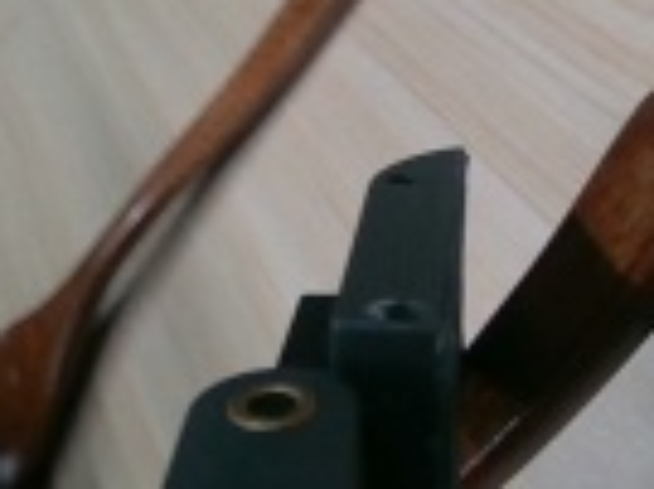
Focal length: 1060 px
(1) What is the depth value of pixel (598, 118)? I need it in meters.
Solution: about 0.151 m
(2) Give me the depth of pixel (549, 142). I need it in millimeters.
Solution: about 156 mm
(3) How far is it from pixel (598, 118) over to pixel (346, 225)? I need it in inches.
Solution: about 2.1 in
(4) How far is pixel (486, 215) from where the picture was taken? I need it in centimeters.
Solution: about 16.1 cm
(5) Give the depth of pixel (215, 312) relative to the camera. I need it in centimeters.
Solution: about 20.5 cm
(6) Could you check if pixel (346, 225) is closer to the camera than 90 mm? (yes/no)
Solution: no
